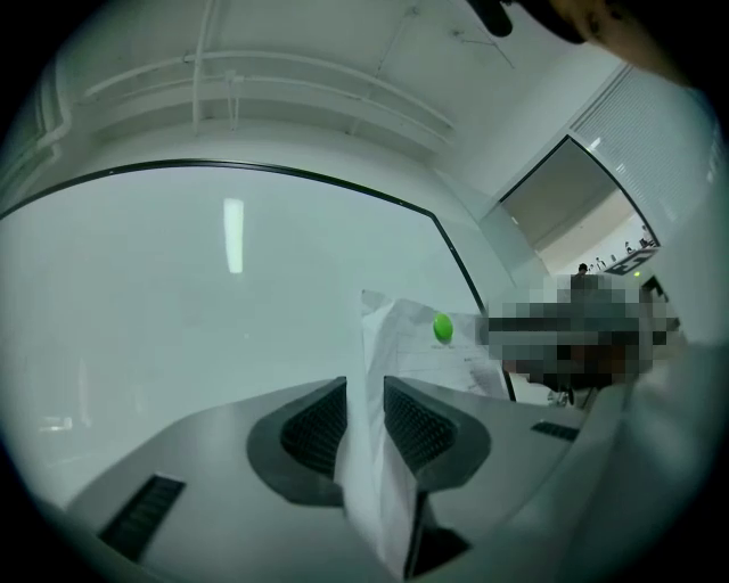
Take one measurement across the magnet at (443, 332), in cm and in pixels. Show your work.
Real size ≈ 3.4 cm
Edges: (443, 313), (443, 343)
Size in pixels = 343 − 313 = 30 px
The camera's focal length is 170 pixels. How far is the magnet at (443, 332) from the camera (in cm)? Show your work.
Depth = focal length × real size ÷ size in pixels = 170 × 3.4 ÷ 30 = 19.3 cm
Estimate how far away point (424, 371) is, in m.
0.144
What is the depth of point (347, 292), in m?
0.144
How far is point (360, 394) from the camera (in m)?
0.109
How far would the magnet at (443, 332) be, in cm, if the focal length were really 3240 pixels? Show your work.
Depth = focal length × real size ÷ size in pixels = 3240 × 3.4 ÷ 30 = 367.2 cm
